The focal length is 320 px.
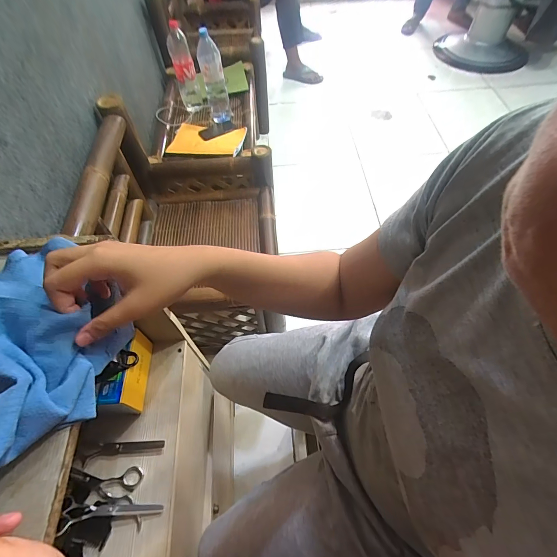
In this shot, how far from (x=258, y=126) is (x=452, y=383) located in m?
1.728

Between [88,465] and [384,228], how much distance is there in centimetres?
52.8

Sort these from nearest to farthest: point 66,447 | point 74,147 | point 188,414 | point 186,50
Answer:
point 66,447 < point 188,414 < point 74,147 < point 186,50

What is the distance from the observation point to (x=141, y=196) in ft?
3.322

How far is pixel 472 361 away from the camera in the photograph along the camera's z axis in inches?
8.25

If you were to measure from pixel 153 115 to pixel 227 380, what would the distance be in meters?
1.150

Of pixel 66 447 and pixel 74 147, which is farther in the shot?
pixel 74 147

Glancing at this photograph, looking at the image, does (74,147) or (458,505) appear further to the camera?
(74,147)

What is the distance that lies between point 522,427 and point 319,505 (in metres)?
0.390

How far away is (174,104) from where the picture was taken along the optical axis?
133.6cm

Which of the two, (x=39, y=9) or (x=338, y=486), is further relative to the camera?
(x=39, y=9)

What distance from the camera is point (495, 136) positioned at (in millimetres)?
222

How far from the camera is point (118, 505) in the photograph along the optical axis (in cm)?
43.6

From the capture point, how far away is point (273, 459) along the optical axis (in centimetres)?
101.6

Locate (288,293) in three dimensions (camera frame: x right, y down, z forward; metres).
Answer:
(0.012, 0.018, 0.366)

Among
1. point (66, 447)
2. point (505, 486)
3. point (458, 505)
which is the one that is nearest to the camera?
point (505, 486)

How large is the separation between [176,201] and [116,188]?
275mm

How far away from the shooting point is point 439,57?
6.270ft

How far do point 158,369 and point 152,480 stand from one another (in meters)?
0.163

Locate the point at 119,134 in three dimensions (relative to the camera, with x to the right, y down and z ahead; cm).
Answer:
(-44.9, -40.8, 89.4)

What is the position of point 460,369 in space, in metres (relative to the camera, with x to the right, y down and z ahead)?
(0.126, 0.063, 0.219)

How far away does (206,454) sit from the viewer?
71.9 cm

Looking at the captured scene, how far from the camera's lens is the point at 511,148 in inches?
8.40
